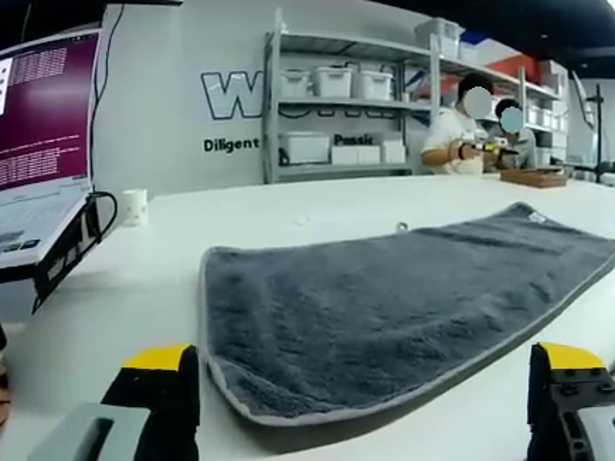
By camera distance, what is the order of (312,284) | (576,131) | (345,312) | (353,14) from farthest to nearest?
(576,131), (353,14), (312,284), (345,312)

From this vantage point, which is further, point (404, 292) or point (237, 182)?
point (237, 182)

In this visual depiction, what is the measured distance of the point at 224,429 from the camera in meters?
0.169

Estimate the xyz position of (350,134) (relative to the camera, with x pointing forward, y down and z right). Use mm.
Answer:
(3016, -1009, 435)

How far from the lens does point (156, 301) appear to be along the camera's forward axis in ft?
1.110

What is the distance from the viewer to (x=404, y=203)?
0.795 metres

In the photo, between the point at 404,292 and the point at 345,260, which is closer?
the point at 404,292

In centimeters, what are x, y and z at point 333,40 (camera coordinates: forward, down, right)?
(219.3, -161.1, 16.3)

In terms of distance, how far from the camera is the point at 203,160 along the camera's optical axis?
268.0cm

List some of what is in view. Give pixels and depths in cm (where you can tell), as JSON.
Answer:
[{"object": "white cup", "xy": [133, 210], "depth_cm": 65.9}, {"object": "open laptop", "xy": [0, 168]}, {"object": "grey towel", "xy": [397, 309], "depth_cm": 29.2}]

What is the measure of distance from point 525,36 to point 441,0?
1635mm

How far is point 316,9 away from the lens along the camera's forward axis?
8.251 ft

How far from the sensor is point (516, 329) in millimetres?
223

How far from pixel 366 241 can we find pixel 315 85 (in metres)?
2.162

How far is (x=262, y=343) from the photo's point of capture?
24.7 cm

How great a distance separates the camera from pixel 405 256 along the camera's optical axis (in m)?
0.428

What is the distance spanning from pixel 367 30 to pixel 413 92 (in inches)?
35.06

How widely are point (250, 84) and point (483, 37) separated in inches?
134.21
